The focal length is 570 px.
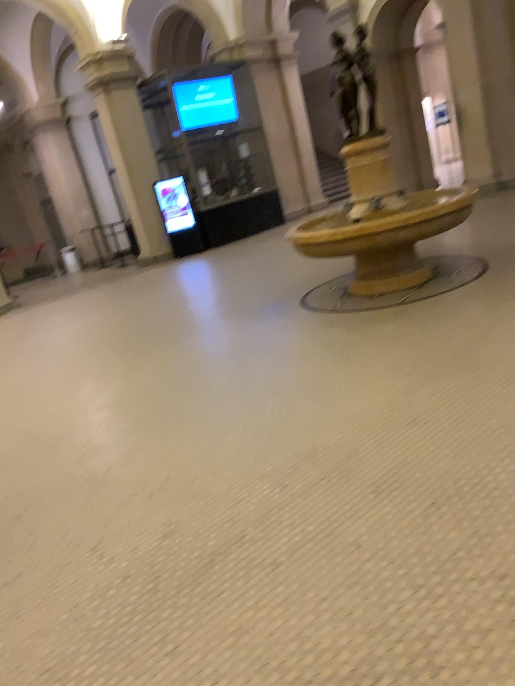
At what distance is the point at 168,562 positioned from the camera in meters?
2.44

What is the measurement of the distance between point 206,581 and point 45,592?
75 cm

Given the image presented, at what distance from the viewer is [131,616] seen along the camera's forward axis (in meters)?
2.18

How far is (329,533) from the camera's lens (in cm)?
236

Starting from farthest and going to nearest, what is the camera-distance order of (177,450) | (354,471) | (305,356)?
(305,356)
(177,450)
(354,471)

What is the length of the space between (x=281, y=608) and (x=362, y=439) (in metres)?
1.22

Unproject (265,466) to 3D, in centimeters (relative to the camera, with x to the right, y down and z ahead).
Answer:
(5, 70, 305)

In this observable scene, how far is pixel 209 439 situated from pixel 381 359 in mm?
1426

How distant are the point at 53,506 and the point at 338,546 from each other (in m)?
1.74

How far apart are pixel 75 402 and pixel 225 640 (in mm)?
3338

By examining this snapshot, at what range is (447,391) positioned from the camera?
3365 millimetres

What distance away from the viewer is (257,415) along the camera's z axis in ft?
12.2

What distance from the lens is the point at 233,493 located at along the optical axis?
2.86 m

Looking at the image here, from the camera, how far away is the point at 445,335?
4.32 meters

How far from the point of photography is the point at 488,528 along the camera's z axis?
216 centimetres

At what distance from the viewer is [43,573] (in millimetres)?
2604

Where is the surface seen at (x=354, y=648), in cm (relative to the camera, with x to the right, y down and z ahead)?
(31, 98, 178)

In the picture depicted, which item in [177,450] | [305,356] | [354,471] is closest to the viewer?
[354,471]

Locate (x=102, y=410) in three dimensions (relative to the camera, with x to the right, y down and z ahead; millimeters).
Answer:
(-1234, 597, 4559)

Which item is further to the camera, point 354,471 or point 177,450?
point 177,450

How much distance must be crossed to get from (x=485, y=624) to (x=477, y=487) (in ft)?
2.43
